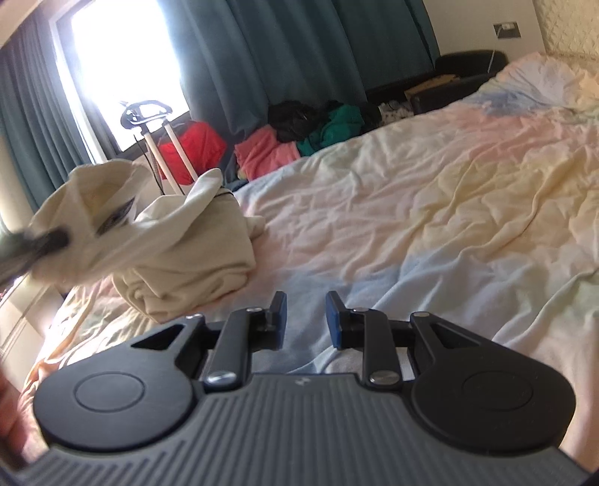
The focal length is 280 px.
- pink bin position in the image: no pink bin visible
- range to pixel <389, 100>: 146.2 cm
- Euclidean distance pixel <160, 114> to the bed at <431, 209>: 123.3 cm
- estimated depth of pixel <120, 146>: 152.8 cm
